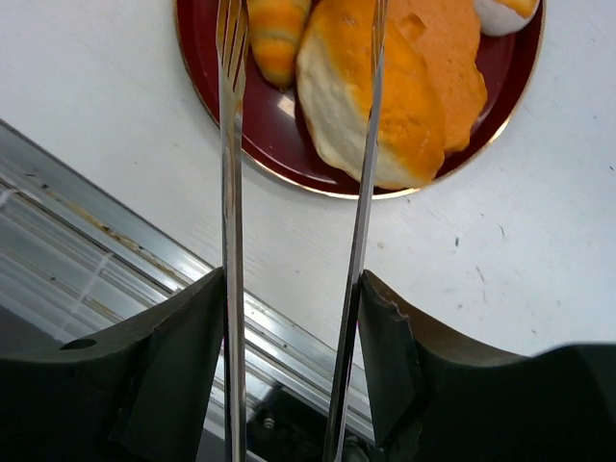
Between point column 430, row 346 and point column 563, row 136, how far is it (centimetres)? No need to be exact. 37
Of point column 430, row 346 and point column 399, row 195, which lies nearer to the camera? point column 430, row 346
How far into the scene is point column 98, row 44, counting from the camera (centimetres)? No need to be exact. 31
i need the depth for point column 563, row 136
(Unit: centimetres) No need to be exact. 35
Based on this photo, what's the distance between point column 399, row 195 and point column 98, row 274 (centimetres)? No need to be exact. 28
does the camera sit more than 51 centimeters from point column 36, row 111 No.
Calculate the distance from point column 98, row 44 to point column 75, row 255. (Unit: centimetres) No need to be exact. 18
